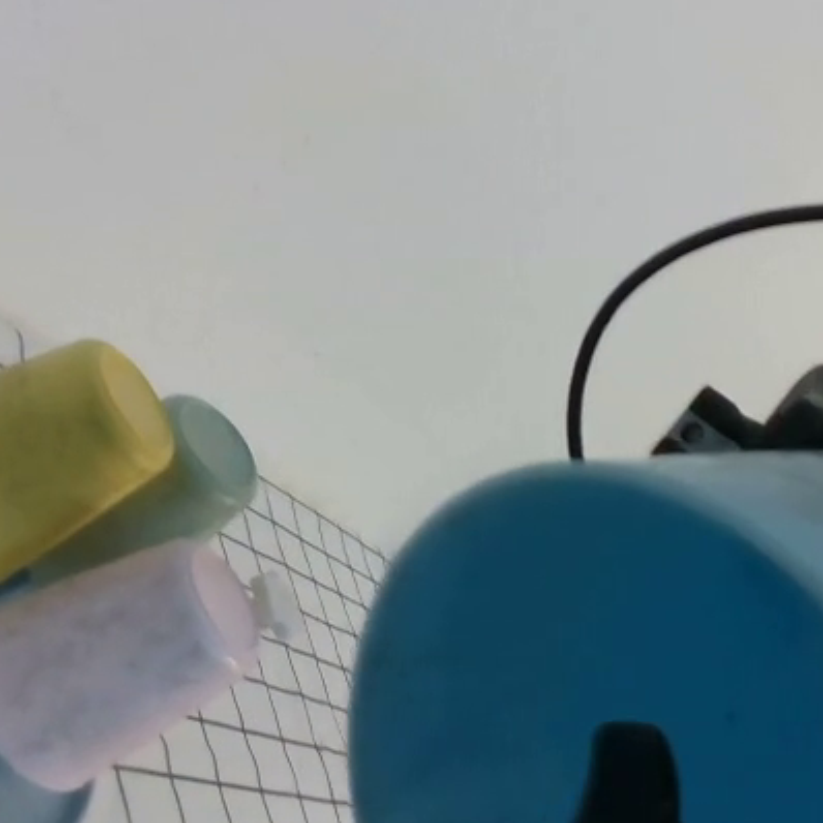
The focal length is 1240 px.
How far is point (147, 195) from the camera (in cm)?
64.8
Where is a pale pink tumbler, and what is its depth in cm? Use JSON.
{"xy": [87, 664], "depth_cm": 42.2}
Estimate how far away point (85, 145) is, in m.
0.613
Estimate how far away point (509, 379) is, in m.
0.863
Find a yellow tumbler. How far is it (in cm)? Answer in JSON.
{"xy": [11, 460], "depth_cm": 43.3}
